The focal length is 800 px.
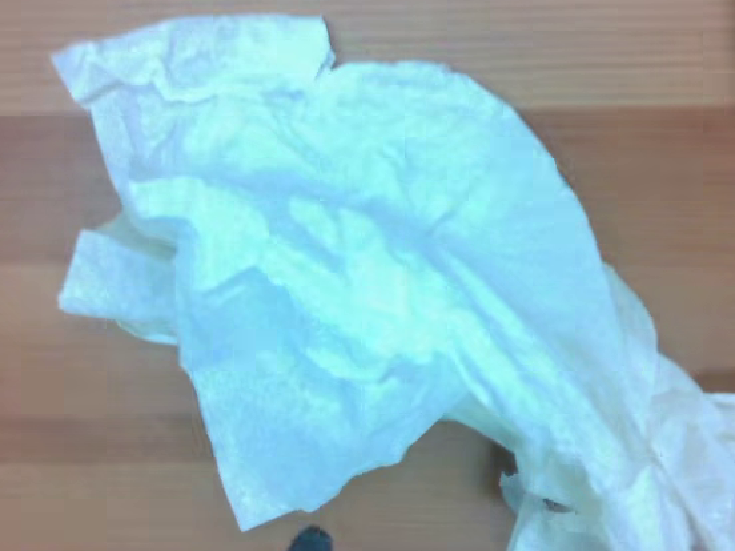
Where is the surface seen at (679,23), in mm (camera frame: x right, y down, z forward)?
(82, -66, 211)

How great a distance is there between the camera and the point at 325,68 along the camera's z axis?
214mm

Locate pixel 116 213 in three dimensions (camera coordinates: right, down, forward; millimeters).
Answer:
(-69, -17, 221)

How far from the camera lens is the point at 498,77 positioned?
0.213 metres

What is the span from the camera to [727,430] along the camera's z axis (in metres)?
0.192

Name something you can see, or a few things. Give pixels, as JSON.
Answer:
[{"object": "tissue", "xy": [374, 305]}]

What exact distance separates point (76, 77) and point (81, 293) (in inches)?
2.29

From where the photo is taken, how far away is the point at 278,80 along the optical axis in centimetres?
21.2

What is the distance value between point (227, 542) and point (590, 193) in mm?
137

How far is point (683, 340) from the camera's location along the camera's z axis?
0.213 meters

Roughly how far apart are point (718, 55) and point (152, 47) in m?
0.149

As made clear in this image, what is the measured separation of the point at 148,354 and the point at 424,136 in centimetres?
9.6

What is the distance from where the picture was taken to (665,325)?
21.2 centimetres

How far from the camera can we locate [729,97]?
0.211 metres

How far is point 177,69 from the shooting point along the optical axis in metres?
0.214
